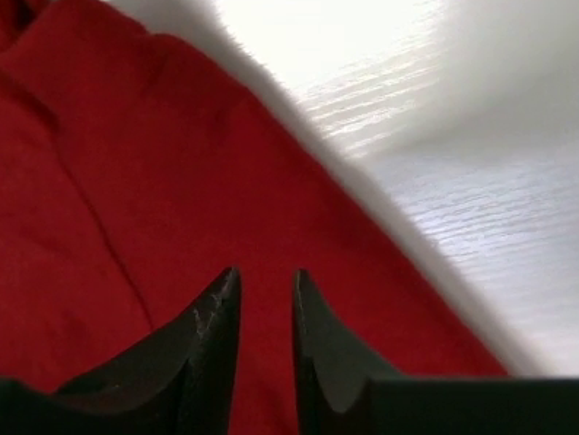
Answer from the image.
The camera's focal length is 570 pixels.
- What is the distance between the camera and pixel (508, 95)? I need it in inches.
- Roughly 5.8 in from the viewpoint.
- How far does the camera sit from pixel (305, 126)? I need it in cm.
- Approximately 17.2 cm.
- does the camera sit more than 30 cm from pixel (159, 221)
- No.
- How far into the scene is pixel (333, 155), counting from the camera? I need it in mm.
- Roughly 174 mm from the viewpoint.
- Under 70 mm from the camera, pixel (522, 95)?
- No.
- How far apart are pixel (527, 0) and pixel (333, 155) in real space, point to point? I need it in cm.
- That's roughly 6.7 cm.
